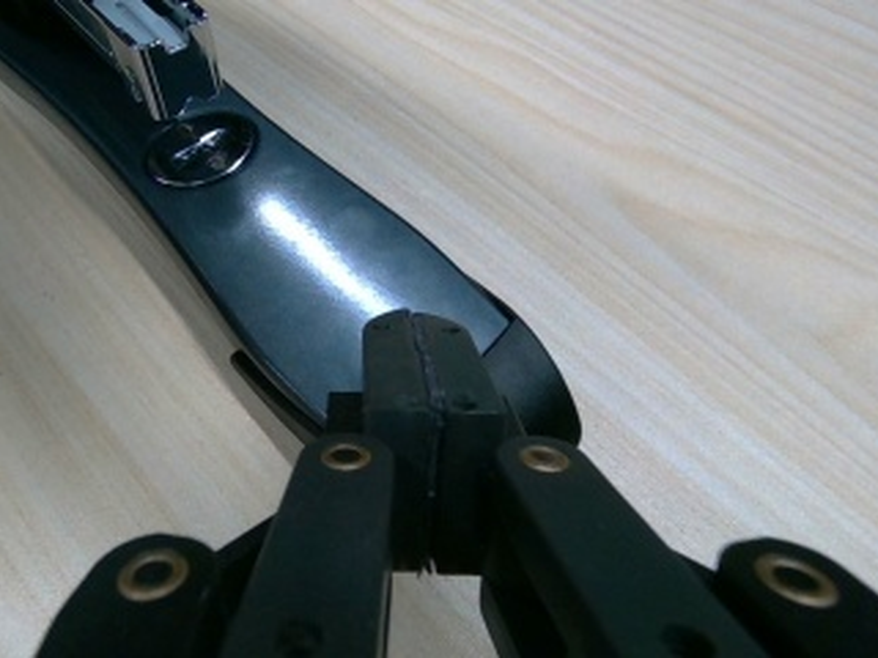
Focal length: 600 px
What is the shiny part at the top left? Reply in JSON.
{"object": "chrome end of a stapler"}
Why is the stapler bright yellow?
The stapler isn't yellow; it is a dark, blackish colour.
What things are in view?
A dark stapler on a pale wood-grain surface, with black gripper jaws in front of it.
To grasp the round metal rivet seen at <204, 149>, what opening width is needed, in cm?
2.6
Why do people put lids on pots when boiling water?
A lid traps heat, so the water boils faster.
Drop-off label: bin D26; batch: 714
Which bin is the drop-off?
Bin D26
